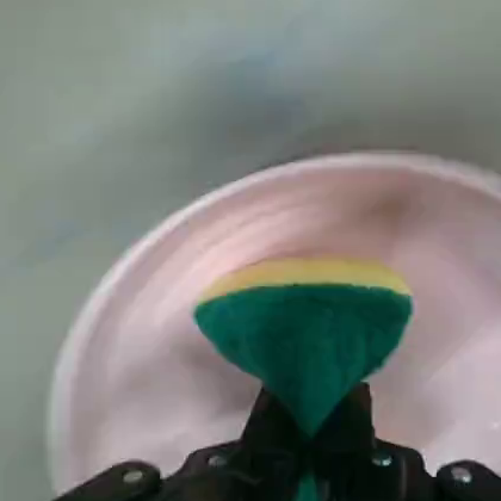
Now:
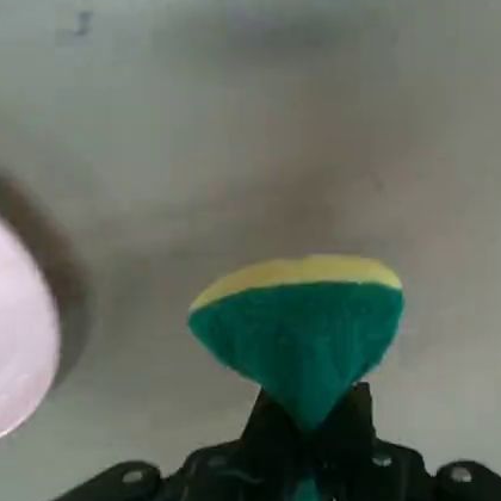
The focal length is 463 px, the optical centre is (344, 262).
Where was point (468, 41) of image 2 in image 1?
out of view
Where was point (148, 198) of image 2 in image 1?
out of view
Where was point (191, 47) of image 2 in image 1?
out of view
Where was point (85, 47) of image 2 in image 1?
out of view
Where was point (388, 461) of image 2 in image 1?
on the gripper
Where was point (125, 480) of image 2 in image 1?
on the gripper
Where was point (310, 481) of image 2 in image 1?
on the gripper
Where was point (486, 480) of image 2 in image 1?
on the gripper
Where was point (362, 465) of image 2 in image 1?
on the gripper
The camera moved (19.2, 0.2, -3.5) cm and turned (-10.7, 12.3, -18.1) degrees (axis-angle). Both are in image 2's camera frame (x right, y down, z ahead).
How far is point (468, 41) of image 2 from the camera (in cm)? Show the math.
Match in image 1: out of view, so can't triangulate
Depth: about 20.9 cm
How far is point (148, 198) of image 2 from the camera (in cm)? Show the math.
Match in image 1: out of view, so can't triangulate
Depth: about 22.2 cm
